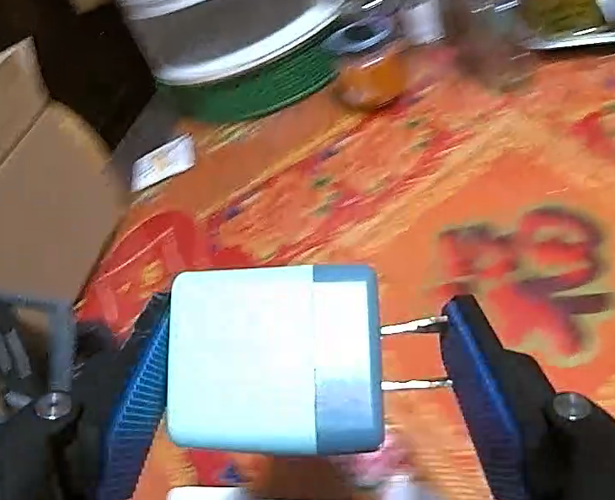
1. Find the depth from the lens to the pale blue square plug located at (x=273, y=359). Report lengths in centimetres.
10.4 centimetres
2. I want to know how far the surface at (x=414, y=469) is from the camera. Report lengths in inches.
10.5 inches
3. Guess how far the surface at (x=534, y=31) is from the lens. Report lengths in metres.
0.466 metres
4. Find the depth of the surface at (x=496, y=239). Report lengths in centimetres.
34.9 centimetres
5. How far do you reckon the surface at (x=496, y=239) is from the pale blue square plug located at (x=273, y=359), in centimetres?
28.3 centimetres
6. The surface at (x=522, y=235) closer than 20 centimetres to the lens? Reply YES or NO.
NO
